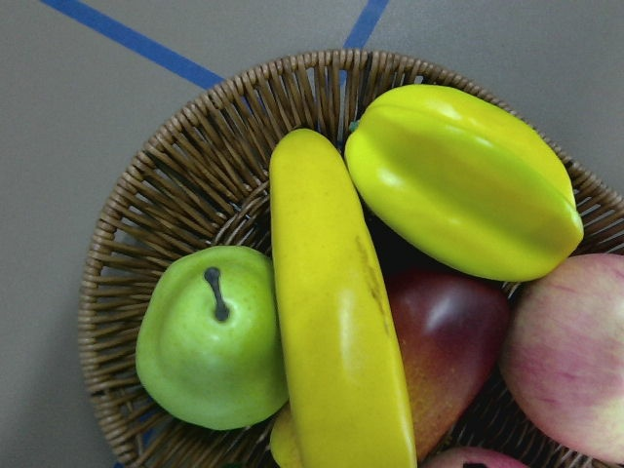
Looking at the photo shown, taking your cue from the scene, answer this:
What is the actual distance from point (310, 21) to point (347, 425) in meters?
0.203

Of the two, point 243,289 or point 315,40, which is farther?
point 315,40

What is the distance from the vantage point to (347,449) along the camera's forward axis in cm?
13.7

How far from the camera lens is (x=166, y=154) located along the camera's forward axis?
0.664 ft

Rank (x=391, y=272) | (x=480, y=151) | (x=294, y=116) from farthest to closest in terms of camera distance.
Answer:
(x=294, y=116), (x=391, y=272), (x=480, y=151)

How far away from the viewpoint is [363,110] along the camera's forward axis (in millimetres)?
219

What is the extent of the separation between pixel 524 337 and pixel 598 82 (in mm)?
160

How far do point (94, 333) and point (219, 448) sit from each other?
79 millimetres

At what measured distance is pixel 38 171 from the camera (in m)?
0.232

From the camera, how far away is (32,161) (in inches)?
9.16

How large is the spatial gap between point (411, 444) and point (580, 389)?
0.237 ft

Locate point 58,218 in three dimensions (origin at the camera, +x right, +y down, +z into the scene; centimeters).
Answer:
(-13.1, -0.7, 23.2)

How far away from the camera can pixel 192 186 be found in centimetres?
21.8

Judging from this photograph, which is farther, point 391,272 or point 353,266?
point 391,272

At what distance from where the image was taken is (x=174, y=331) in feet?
0.524

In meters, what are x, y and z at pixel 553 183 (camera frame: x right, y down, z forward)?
(0.089, -0.018, 0.166)

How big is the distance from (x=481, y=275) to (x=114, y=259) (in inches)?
6.18

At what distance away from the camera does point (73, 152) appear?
0.766 ft

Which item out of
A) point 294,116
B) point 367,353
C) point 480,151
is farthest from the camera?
point 294,116

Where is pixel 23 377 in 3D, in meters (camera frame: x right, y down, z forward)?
(-0.146, 0.074, 0.227)

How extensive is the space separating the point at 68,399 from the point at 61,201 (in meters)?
0.101

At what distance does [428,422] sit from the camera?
6.82 inches

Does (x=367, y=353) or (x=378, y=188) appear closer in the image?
(x=367, y=353)
